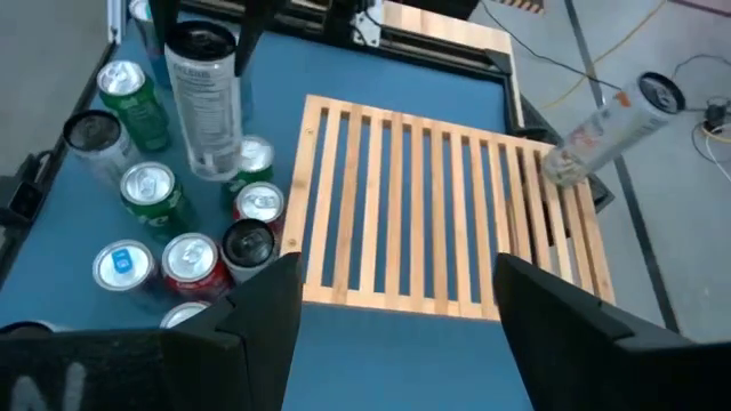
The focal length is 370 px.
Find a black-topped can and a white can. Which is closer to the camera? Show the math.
Black-topped can: pixel (249, 247), depth ~ 38.0 cm
White can: pixel (199, 41), depth ~ 29.8 cm
Compare the depths: 29.8 < 38.0
Answer: white can
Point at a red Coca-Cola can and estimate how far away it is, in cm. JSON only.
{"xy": [194, 267], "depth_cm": 38.5}
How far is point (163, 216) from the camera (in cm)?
43.5
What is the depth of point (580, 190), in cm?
49.9
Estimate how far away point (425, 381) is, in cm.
50.5
